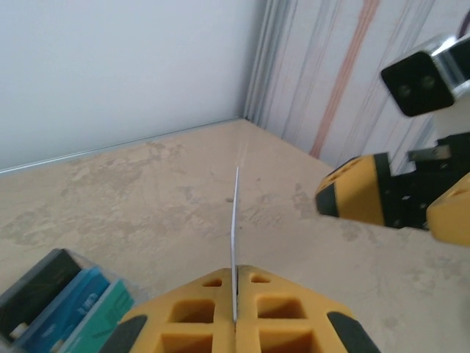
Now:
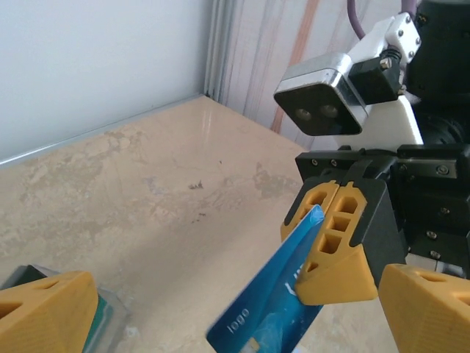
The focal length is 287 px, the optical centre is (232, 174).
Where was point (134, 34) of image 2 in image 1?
[185, 55]
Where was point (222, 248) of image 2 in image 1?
[258, 263]
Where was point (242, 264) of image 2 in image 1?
hidden
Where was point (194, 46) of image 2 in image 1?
[238, 72]
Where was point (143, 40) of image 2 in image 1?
[192, 61]
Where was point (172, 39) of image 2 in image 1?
[218, 63]
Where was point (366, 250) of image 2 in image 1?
moved
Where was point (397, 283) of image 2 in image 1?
on the gripper
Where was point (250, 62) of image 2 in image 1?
[293, 88]
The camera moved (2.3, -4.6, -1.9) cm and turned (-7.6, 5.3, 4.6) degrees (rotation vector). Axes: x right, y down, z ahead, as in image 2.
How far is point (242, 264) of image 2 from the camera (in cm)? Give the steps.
In image 1: hidden, so can't triangulate
Depth by eye: about 45.2 cm
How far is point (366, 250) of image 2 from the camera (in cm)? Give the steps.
In image 1: it moved, so can't triangulate
Depth by eye: about 13.6 cm
